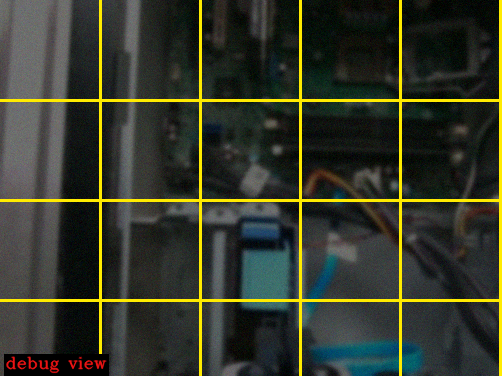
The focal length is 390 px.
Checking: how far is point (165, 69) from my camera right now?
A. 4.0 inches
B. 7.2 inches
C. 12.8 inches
C
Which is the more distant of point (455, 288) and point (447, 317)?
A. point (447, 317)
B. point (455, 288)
A
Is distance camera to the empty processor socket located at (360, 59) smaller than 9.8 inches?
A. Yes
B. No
B
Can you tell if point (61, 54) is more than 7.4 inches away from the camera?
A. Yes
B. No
A
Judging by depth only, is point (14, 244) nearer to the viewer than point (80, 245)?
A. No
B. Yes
A
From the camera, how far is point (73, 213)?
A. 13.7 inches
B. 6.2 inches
B
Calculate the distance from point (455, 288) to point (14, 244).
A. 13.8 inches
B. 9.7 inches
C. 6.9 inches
A
